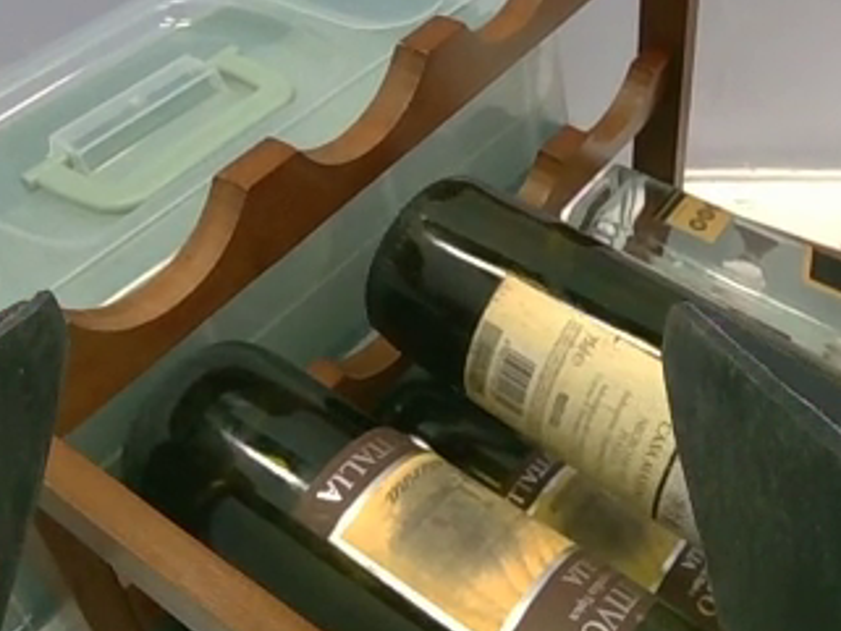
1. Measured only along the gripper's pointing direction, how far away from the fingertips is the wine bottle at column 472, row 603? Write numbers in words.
Fifteen millimetres.
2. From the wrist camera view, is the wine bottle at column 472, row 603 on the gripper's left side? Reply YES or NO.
NO.
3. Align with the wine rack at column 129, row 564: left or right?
Left.
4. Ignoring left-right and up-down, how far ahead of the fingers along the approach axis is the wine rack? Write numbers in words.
Eleven millimetres.
